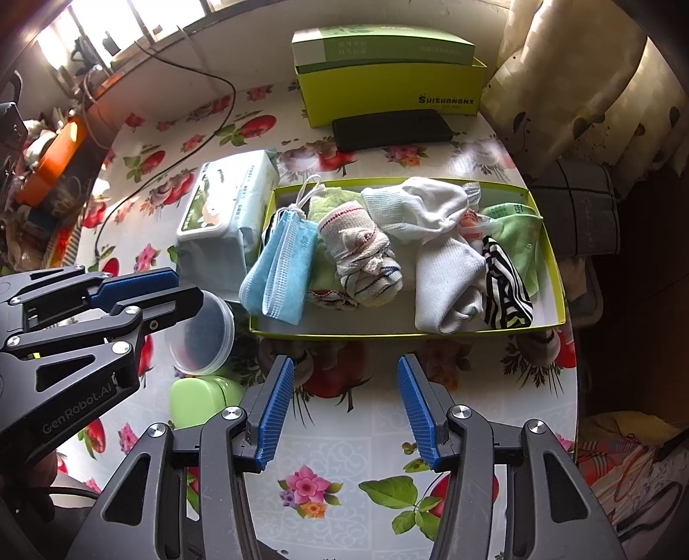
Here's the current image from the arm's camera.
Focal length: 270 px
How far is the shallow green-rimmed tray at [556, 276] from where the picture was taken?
The depth is 19.3 centimetres.

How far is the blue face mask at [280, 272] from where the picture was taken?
The depth is 18.8 centimetres.

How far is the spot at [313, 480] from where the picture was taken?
The depth is 19.4 centimetres.

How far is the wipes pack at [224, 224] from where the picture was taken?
The depth is 21.3 centimetres.

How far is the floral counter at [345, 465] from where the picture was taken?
The depth is 19.6 centimetres.

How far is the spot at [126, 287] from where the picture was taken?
The depth is 11.2 centimetres.

